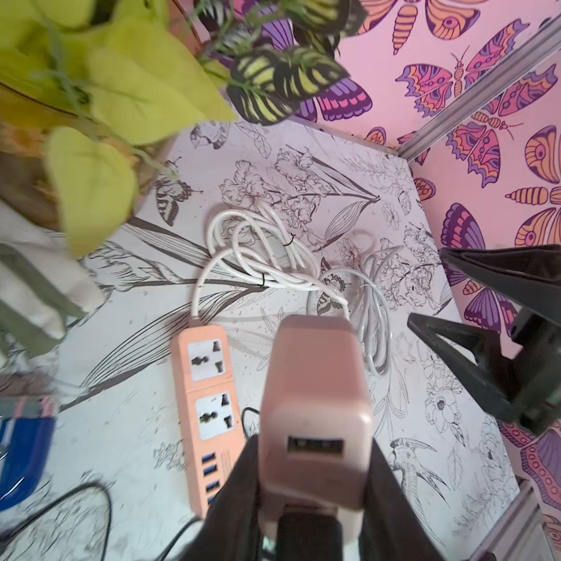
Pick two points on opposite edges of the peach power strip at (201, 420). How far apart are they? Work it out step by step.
Real size ≈ 5.4 cm
Edge pixels: (180, 423), (240, 415)
Size in pixels = sqrt((240 - 180)^2 + (423 - 415)^2) = 61 px
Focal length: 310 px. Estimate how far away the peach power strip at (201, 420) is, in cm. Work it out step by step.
Distance from the camera = focal length * real size / size in pixels = 310 * 5.4 / 61 = 27.4 cm
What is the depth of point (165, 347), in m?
0.316
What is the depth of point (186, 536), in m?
0.278
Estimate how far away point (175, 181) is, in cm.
38.3
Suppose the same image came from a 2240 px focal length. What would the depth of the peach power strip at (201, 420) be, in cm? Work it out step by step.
Distance from the camera = focal length * real size / size in pixels = 2240 * 5.4 / 61 = 198.3 cm
